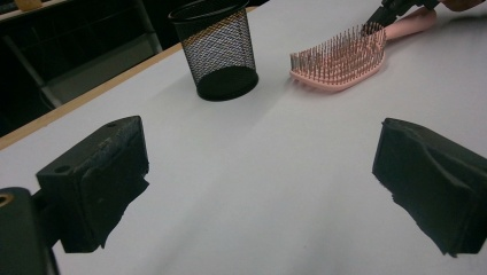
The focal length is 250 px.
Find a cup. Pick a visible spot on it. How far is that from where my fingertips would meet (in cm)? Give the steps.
Where the fingertips would meet: at (265, 142), depth: about 11.2 cm
Cup: at (222, 52), depth: about 26.9 cm
Forward = object depth - fingertip depth = 26.9 - 11.2 = 15.7 cm
Right of the fingertips: about -3.3 cm
Down from the fingertips: about -9.4 cm
Total distance = sqrt(forward^2 + right^2 + down^2) = sqrt(15.7^2 + (-3.3)^2 + (-9.4)^2) = 18.6 cm
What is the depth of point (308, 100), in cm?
27.2
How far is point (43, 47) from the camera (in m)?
1.366
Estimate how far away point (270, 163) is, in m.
0.210
